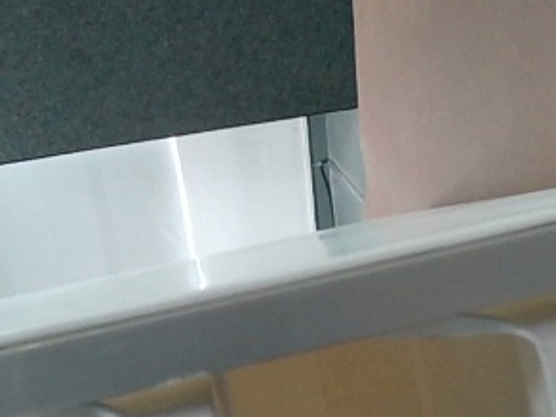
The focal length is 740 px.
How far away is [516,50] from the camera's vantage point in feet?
1.06

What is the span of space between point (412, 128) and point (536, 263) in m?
0.36

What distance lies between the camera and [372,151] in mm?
566

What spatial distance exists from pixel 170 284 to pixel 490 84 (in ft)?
0.90

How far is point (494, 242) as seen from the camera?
11.5 cm

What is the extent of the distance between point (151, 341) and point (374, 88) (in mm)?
452

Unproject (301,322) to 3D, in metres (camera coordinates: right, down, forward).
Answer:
(0.004, 0.017, 0.110)

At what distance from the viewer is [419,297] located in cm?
11.3

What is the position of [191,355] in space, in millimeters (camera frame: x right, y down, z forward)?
(-13, 22, 108)

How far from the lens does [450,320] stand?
12.6 centimetres

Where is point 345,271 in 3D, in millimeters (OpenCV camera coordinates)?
(10, 9, 111)

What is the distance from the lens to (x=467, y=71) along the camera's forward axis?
0.38 metres

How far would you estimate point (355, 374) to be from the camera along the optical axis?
19.3 cm

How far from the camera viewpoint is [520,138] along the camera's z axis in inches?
13.01

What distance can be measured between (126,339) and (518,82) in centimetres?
26.3

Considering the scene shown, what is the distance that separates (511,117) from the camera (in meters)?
0.34

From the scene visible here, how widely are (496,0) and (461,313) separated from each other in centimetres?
25.4
